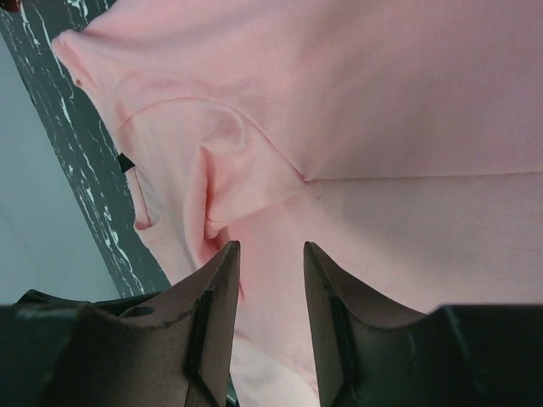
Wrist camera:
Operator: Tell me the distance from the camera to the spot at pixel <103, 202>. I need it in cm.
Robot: ~39.8 centimeters
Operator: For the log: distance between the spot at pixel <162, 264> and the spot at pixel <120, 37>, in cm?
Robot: ~20.6 centimeters
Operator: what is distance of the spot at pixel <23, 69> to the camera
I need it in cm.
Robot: ~39.9 centimeters
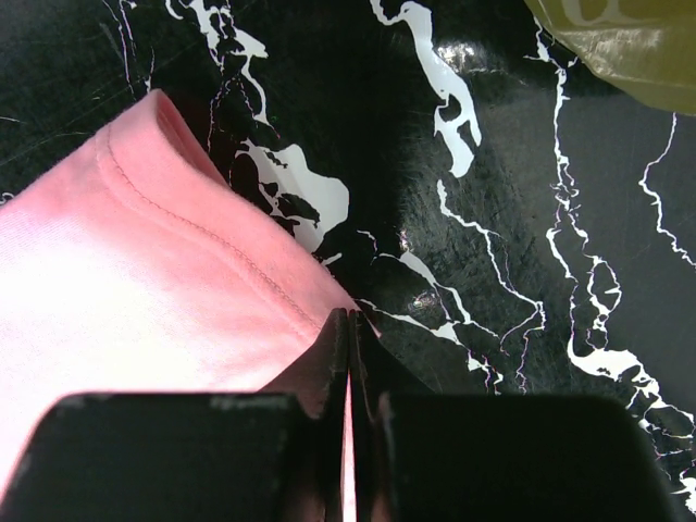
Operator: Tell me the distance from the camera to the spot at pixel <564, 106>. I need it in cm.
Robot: ~12.9 centimeters
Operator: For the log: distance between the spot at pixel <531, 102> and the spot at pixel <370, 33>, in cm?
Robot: ~5.3 centimeters
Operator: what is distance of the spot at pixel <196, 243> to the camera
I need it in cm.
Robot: ~13.5 centimeters
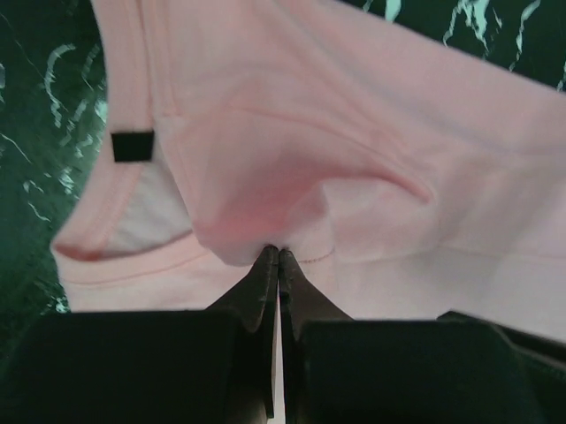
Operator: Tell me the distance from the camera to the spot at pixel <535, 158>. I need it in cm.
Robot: ~24.5 centimeters
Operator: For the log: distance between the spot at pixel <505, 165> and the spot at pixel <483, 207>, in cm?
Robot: ~3.2 centimeters
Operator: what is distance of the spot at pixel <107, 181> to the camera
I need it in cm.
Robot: ~18.6 centimeters
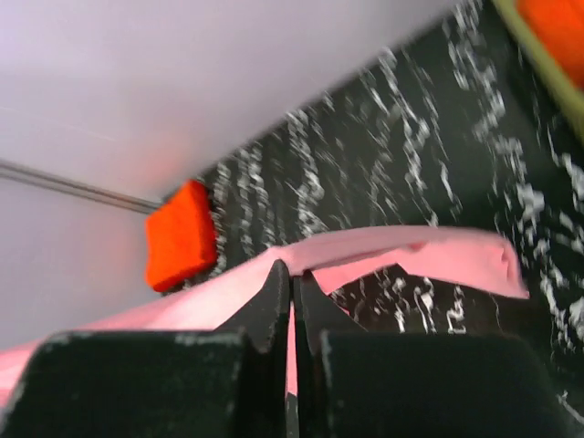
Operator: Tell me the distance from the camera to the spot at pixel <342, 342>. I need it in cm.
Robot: ~3.4 centimeters
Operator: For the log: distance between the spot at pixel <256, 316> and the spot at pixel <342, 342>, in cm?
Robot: ~5.7 centimeters
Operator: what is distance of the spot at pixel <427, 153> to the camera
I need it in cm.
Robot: ~55.7 centimeters
